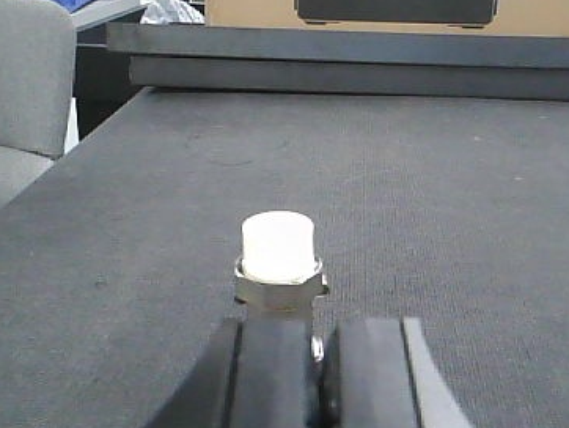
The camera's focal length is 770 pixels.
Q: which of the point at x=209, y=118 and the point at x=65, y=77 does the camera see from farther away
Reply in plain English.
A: The point at x=65, y=77 is deeper.
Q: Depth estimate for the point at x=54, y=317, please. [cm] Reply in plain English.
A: Estimated at 45.1 cm.
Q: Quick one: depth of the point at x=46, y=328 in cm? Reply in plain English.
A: Looks like 43.9 cm.
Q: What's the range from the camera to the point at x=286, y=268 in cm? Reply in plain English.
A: Its depth is about 32.8 cm.
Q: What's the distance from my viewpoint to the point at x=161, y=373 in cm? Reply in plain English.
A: Estimated at 39.7 cm.
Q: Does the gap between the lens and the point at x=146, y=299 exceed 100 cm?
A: no
